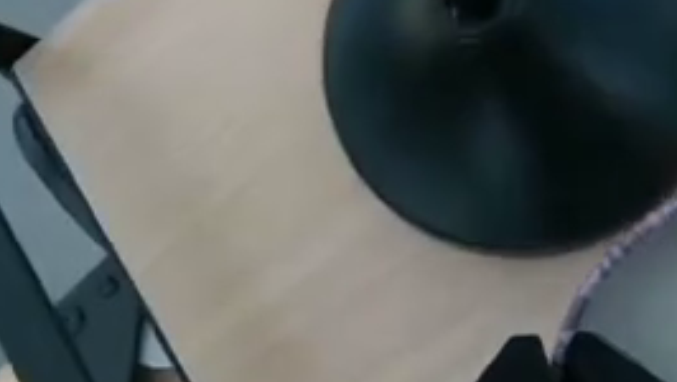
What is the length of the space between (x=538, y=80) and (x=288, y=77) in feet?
0.149

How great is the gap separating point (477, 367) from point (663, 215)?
4.0 centimetres

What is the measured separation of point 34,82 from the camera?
16.6 cm

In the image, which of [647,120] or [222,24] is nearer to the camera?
[647,120]

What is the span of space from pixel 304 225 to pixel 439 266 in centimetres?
2.4

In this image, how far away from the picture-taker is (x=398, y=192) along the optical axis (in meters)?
0.129

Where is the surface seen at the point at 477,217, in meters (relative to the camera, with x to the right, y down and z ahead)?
(0.021, 0.004, 0.121)

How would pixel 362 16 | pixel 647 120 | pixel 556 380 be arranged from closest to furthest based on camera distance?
pixel 556 380, pixel 647 120, pixel 362 16

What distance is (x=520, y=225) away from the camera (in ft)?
0.390

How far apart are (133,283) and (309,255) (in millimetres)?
34

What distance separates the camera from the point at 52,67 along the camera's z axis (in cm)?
16.5

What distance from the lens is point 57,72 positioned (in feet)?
0.540

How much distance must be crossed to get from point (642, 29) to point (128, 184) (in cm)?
9.2

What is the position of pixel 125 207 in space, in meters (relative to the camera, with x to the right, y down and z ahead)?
(-0.037, 0.003, 0.154)

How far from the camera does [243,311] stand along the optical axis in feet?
0.461

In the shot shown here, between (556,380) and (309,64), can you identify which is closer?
(556,380)

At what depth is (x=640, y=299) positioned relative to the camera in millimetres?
98

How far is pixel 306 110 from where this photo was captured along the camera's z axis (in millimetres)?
140

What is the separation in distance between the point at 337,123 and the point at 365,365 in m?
0.039

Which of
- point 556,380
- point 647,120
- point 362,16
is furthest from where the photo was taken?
point 362,16

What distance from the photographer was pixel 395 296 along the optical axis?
129mm

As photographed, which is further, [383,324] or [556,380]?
[383,324]

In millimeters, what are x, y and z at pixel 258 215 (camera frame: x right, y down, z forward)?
(-13, 4, 142)
